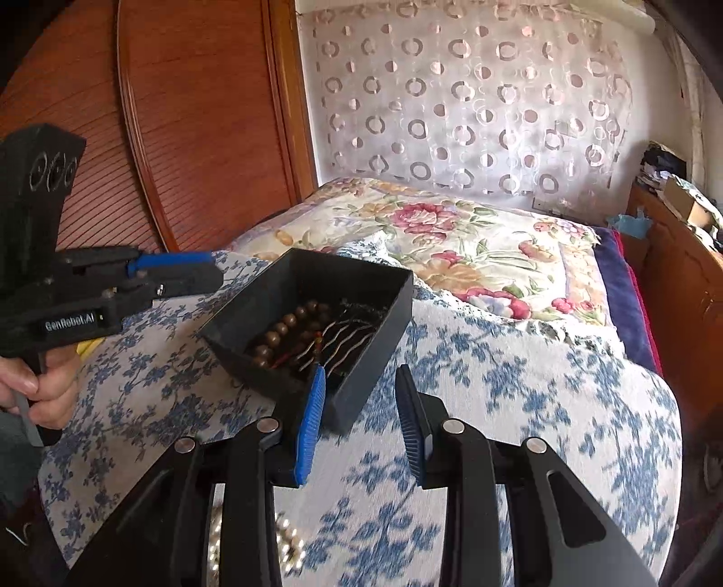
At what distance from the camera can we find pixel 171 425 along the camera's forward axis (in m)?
0.187

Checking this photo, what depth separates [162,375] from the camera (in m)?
0.231

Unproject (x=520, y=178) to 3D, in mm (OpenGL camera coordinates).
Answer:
(1097, 865, -1536)

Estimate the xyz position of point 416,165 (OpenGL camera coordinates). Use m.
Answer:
(0.417, 1.025, -1.840)

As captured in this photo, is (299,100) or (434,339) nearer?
(434,339)

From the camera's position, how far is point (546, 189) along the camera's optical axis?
1.468 metres

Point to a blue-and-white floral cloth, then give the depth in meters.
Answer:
(520,406), 0.176 meters

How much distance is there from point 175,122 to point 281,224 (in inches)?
22.82

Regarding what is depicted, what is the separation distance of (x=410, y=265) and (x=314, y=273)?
0.550 meters

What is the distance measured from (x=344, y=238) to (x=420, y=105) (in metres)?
1.332

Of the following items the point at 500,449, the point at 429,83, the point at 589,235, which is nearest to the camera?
the point at 500,449

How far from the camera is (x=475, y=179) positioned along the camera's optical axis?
1708mm

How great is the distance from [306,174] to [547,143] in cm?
185.9

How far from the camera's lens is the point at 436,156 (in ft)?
5.658

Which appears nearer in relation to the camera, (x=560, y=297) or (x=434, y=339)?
(x=434, y=339)

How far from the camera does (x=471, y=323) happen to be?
0.245 m

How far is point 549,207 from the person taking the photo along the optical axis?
1529 millimetres

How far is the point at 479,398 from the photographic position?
0.617 ft
